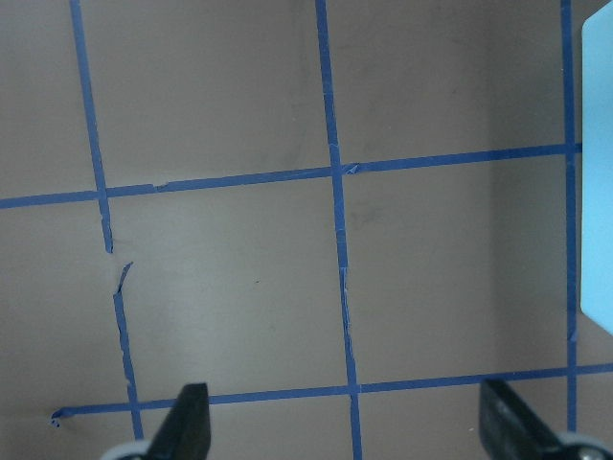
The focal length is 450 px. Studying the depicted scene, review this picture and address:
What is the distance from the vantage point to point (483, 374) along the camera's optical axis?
487 mm

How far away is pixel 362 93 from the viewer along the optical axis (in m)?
0.447

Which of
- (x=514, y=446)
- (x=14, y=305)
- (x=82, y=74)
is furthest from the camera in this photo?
(x=14, y=305)

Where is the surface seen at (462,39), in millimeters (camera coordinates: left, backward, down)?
(-151, -437, -187)

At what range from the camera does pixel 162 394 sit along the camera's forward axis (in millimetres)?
499

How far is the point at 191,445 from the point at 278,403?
0.398 meters

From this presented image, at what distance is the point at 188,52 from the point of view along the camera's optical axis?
445 mm

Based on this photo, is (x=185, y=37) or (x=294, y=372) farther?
(x=294, y=372)

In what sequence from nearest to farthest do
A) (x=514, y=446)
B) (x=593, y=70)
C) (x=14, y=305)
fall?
(x=514, y=446)
(x=593, y=70)
(x=14, y=305)

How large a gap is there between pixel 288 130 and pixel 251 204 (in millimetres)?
85

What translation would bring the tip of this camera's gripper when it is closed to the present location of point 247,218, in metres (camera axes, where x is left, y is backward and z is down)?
(0.076, -0.308, -0.069)

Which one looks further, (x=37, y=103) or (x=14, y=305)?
(x=14, y=305)

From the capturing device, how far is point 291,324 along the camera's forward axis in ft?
1.586

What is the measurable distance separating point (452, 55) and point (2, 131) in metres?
0.466

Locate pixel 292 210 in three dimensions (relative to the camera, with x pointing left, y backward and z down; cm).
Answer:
(1.7, -46.5, -2.1)

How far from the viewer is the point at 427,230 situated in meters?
0.465

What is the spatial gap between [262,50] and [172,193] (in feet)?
0.563

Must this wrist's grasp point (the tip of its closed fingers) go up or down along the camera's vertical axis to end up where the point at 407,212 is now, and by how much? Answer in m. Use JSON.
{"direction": "up", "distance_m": 0.076}

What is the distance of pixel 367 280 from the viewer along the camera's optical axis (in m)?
0.475

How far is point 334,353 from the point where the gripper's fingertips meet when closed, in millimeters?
336

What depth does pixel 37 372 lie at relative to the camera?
499 mm

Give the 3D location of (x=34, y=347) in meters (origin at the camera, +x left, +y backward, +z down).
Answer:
(0.306, -0.494, 0.131)

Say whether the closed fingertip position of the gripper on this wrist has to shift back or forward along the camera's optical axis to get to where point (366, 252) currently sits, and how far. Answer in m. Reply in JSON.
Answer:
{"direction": "forward", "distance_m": 0.310}

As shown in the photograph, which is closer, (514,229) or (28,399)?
(514,229)

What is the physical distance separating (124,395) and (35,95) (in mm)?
335

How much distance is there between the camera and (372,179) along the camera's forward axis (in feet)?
1.506

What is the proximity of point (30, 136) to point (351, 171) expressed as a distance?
1.101 feet
